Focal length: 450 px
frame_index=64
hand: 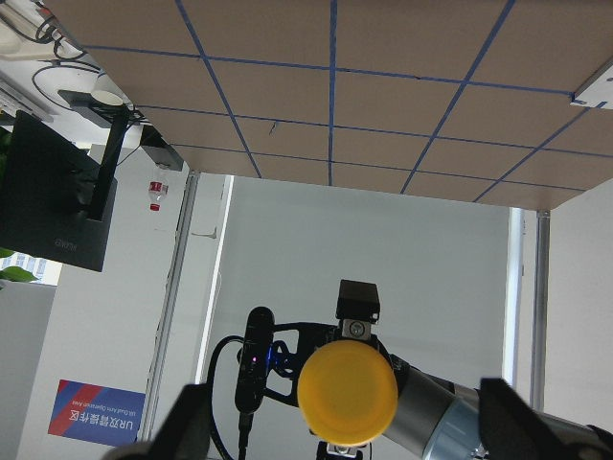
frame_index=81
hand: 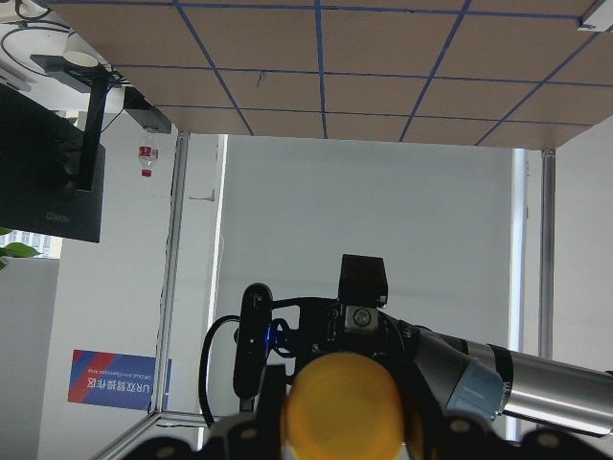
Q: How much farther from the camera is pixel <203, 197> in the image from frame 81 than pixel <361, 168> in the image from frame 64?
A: 1.263 metres
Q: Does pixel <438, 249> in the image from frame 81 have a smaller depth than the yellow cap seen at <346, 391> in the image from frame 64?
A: no
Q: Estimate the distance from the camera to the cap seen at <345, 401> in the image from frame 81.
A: roughly 0.147 metres
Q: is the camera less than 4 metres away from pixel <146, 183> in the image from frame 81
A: yes
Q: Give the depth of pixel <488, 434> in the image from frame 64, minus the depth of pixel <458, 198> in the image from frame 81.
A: -2.284 metres
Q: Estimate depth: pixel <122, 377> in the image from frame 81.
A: roughly 2.621 metres
